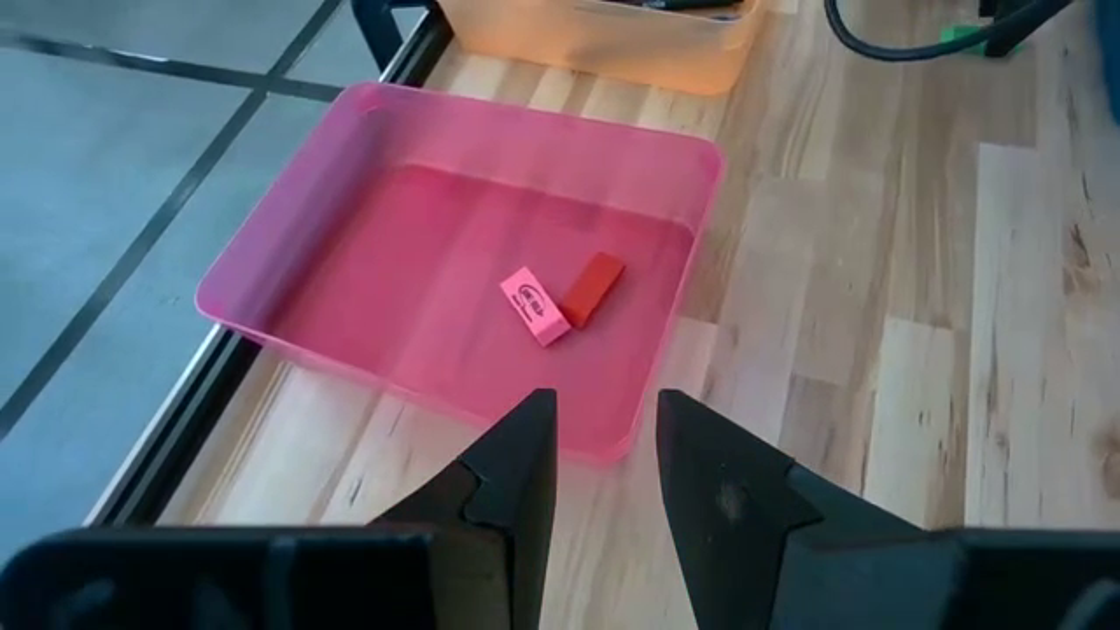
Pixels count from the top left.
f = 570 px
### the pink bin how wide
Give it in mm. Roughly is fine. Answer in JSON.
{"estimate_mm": 260}

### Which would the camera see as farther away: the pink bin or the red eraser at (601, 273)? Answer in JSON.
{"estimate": "pink bin"}

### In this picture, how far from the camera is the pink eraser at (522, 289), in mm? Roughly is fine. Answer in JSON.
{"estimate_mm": 352}

